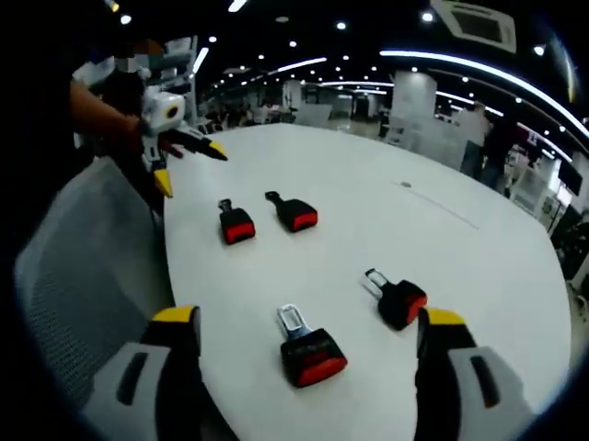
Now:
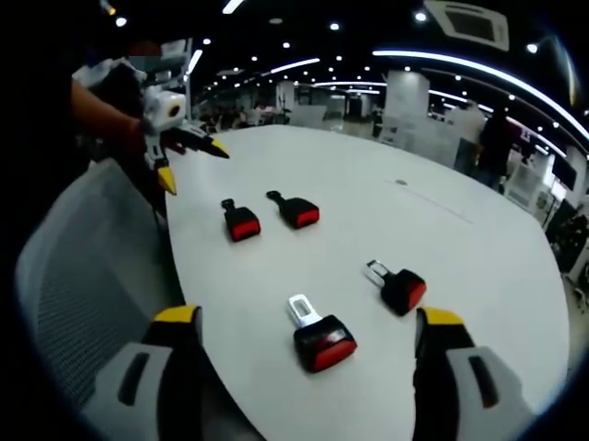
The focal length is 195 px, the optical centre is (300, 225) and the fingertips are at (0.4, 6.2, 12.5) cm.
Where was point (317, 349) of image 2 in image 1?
[304, 364]
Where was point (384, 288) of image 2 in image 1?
[381, 300]
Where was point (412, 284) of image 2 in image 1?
[412, 296]
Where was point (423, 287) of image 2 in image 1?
[424, 300]
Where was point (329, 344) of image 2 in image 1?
[317, 360]
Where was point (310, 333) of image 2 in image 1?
[298, 346]
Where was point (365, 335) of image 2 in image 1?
[358, 351]
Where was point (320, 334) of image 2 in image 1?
[309, 349]
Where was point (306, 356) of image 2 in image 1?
[292, 370]
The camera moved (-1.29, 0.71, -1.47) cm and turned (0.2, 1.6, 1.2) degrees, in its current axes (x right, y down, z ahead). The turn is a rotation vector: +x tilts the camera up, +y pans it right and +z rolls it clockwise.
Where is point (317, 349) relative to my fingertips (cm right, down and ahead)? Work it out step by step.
Match in image 1: (304, 364)
Lens distortion: too large to triangulate
Depth ≈ 14.2 cm
Right of the camera ≈ 1.4 cm
Down from the camera ≈ 10.6 cm
Offset = (right, down, depth) - fingertips = (1.4, 10.6, 14.2) - (0.4, 6.2, 12.5) = (1.0, 4.4, 1.7) cm
Between the fingers? no
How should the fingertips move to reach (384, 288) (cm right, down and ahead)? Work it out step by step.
Match in image 1: (381, 300)
Lens distortion: too large to triangulate
Depth ≈ 20.8 cm
Right of the camera ≈ 9.9 cm
Down from the camera ≈ 7.6 cm
Offset = (right, down, depth) - fingertips = (9.9, 7.6, 20.8) - (0.4, 6.2, 12.5) = (9.5, 1.4, 8.3) cm
Between the fingers? no
